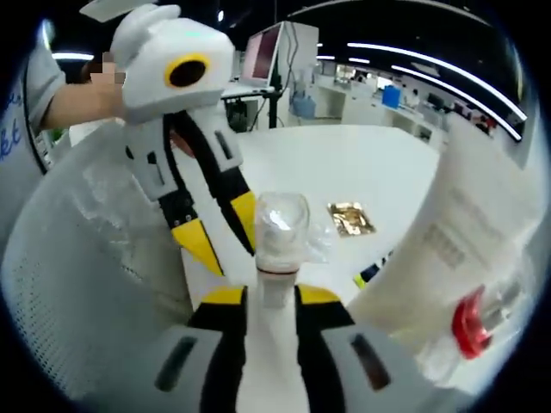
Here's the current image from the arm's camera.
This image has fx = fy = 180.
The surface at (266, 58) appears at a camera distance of 44.4 cm.
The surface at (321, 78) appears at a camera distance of 283.6 cm.
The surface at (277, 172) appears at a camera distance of 34.4 cm.
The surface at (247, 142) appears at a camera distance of 45.3 cm.
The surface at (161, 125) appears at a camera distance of 10.3 cm.
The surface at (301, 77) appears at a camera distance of 322.1 cm.
